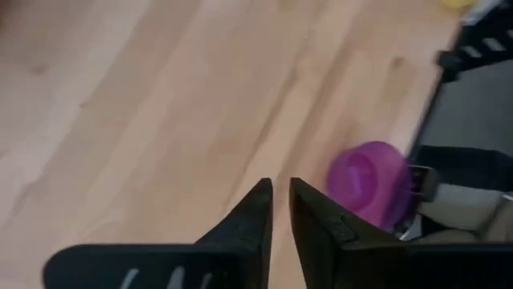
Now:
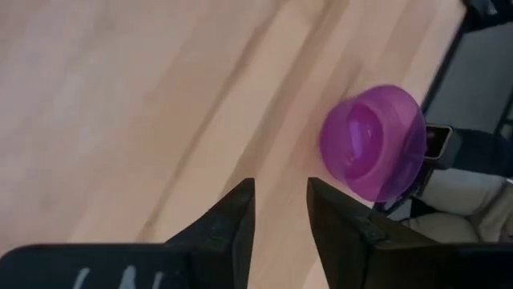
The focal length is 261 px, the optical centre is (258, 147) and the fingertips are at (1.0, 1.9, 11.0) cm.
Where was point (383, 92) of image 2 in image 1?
[374, 144]
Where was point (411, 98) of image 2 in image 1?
[397, 150]
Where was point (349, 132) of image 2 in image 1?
[349, 174]
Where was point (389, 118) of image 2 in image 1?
[381, 163]
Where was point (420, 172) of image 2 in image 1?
[409, 204]
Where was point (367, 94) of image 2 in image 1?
[362, 147]
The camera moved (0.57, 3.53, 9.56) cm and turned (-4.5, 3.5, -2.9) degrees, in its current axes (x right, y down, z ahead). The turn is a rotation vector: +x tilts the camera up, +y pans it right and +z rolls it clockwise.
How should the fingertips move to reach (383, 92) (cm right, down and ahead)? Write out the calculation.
In image 1: (374, 144)
Lens distortion: small
With the camera's turn undone = (374, 144) rotated by (4.5, -3.5, 2.9) degrees = (356, 129)
Parallax in y = 129 − 92 = 37 px
Pixels from centre = 129 − 147 = -18 px
Depth = (focal length × move down − pixels from centre × move ahead) ÷ parallax = (261 × 3.53 − (-18) × 9.56) ÷ 37 = (921.33 − (-172.08)) ÷ 37 = 1093.41 ÷ 37 = 29.6 cm
Right of the camera ≈ 14.3 cm
Down from the camera ≈ -6.2 cm
Offset = (right, down, depth) − fingertips = (14.3, -6.2, 29.6) − (1.0, 1.9, 11.0) = (13.3, -8.1, 18.6) cm
Between the fingers? no
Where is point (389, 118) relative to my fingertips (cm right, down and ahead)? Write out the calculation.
In image 1: (381, 163)
Lens distortion: small
With the camera's turn undone = (381, 163) rotated by (4.5, -3.5, 2.9) degrees = (361, 148)
Parallax in y = 148 − 118 = 30 px
Pixels from centre = 148 − 147 = 1 px
Depth = (focal length × move down − pixels from centre × move ahead) ÷ parallax = (261 × 3.53 − 1 × 9.56) ÷ 30 = (921.33 − 9.56) ÷ 30 = 911.77 ÷ 30 = 30.4 cm
Right of the camera ≈ 15.5 cm
Down from the camera ≈ -3.4 cm
Offset = (right, down, depth) − fingertips = (15.5, -3.4, 30.4) − (1.0, 1.9, 11.0) = (14.5, -5.3, 19.4) cm
Between the fingers? no
